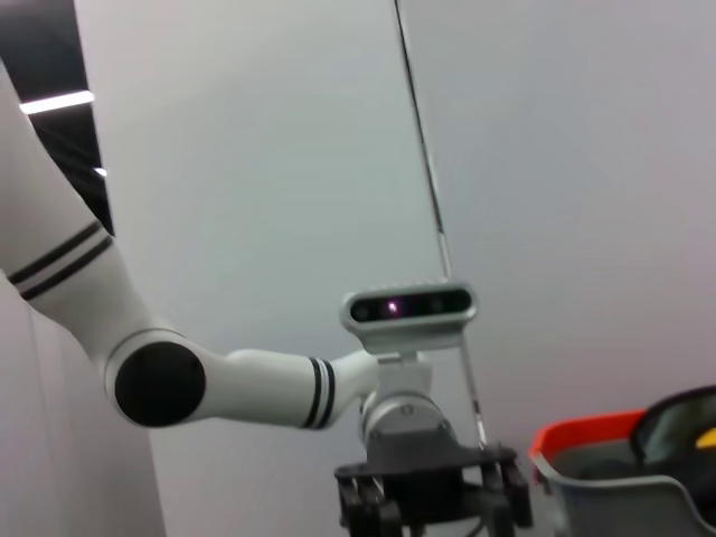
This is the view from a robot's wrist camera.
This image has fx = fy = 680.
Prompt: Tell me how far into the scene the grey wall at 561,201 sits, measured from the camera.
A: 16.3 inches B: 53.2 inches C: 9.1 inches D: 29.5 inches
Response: D

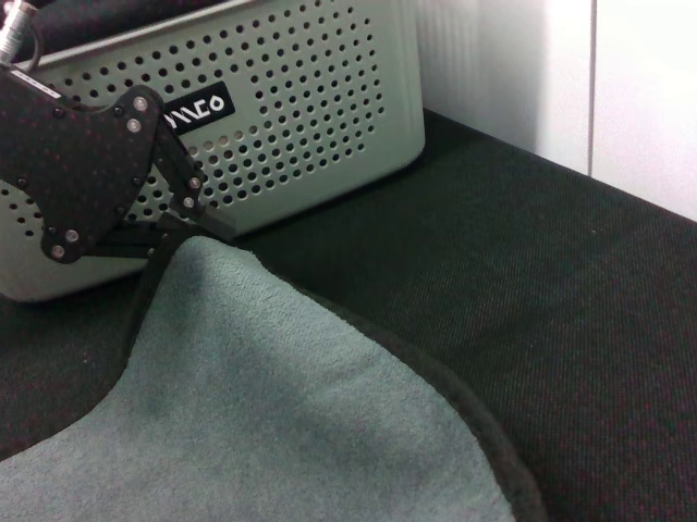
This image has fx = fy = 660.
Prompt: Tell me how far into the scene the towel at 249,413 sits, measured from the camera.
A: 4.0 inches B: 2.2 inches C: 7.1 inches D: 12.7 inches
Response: D

